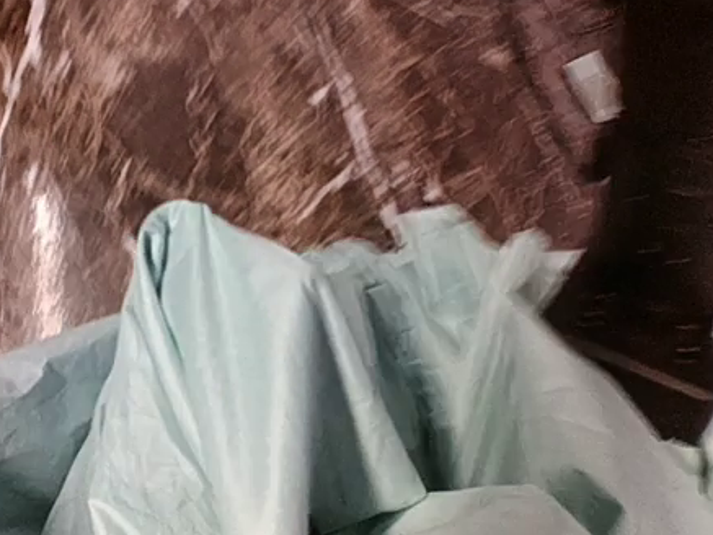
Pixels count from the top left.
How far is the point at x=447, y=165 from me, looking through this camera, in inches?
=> 10.5
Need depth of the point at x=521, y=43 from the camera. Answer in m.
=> 0.301
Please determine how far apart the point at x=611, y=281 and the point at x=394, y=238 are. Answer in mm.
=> 107
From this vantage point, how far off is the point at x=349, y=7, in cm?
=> 28.1
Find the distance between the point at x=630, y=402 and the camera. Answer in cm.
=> 15.2
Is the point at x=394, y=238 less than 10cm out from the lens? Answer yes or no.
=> no
